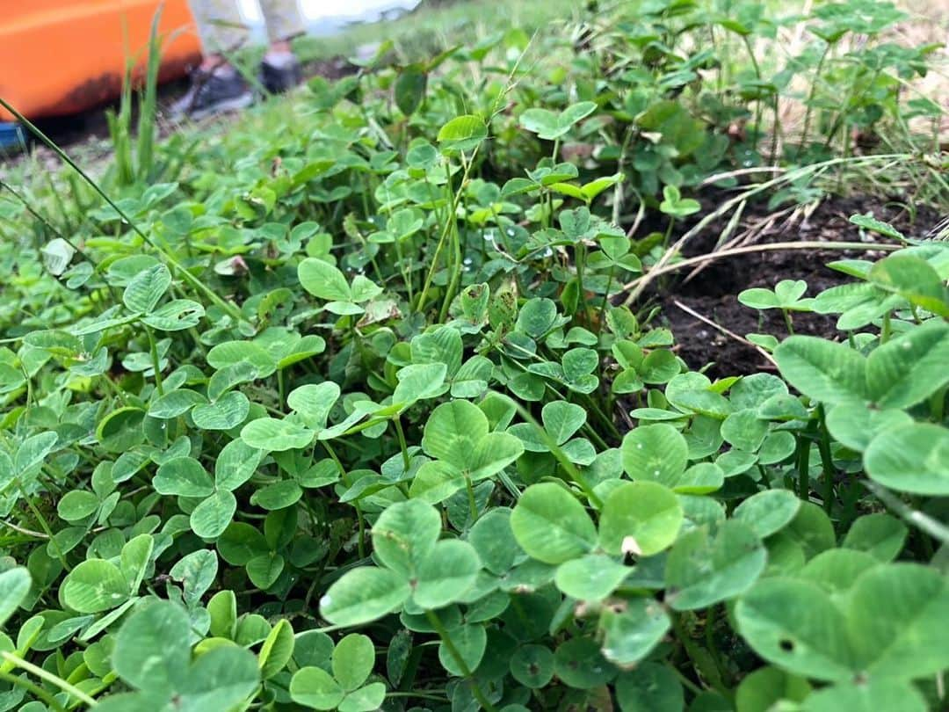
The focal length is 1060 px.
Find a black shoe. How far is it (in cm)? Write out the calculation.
Pixel: (213, 94)
Edge pixels: (170, 108), (246, 84)
Apparent size = √((246 − 170)² + (108 − 84)²) = 80 px
Real size ≈ 25.0 cm
Depth = focal length × real size ÷ apparent size = 1060 × 25.0 ÷ 80 = 331.2 cm
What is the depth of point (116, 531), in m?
1.055
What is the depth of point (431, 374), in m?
0.973
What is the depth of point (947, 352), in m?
0.806
